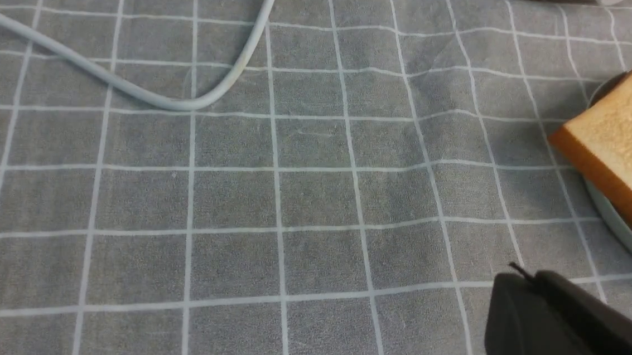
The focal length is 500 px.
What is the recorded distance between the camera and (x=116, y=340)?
22.9 cm

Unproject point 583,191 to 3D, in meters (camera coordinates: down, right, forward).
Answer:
(0.009, 0.171, 0.319)

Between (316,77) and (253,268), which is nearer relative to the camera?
(253,268)

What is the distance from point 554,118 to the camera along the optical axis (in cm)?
34.4

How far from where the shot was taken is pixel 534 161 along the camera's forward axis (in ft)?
1.060

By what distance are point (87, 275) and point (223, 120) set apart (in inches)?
4.33

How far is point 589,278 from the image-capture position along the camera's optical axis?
0.290m

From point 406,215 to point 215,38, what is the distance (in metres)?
0.164

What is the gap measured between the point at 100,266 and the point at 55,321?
3.0 cm

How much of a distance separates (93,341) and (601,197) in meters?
0.294

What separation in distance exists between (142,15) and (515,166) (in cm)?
25.4

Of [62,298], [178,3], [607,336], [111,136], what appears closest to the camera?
[607,336]

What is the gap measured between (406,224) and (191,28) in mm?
183

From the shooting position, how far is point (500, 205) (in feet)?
0.992

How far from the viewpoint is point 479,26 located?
0.368 meters

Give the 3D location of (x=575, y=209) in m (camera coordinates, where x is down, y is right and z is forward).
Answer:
(0.020, 0.162, 0.311)

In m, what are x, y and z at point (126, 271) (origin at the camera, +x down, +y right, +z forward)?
(0.045, -0.091, 0.244)

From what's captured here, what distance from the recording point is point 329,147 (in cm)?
30.0

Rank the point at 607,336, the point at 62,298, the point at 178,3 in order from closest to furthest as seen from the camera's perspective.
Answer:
1. the point at 607,336
2. the point at 62,298
3. the point at 178,3

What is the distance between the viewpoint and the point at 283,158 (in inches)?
11.43

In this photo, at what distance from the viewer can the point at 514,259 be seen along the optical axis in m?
0.287

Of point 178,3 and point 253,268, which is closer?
point 253,268
